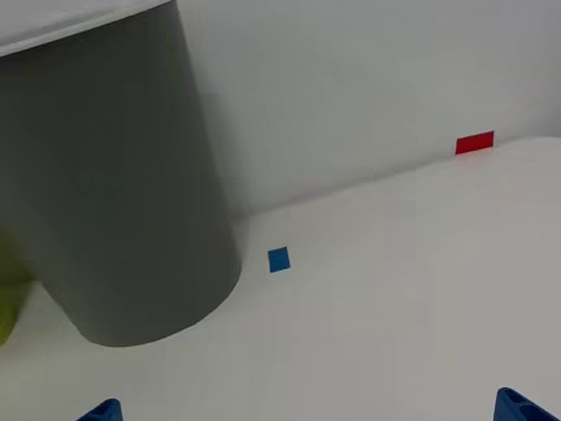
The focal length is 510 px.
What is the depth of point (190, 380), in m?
0.364
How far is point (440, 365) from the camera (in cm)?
32.5
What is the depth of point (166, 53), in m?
0.334
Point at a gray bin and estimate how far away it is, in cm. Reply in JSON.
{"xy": [117, 196], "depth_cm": 33.9}
